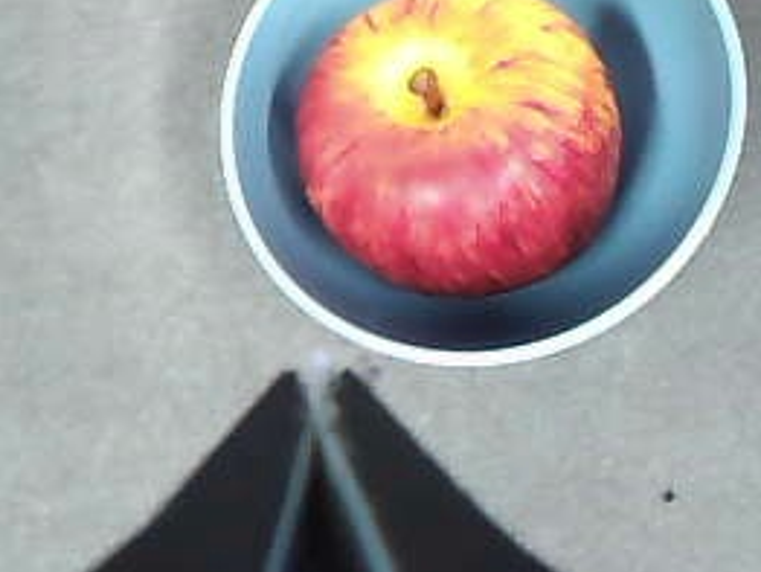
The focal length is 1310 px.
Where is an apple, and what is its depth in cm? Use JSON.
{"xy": [457, 135], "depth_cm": 28.5}
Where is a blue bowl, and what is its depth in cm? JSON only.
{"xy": [675, 68], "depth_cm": 31.0}
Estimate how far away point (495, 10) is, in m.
0.294
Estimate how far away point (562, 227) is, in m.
0.293
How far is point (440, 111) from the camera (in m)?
0.298
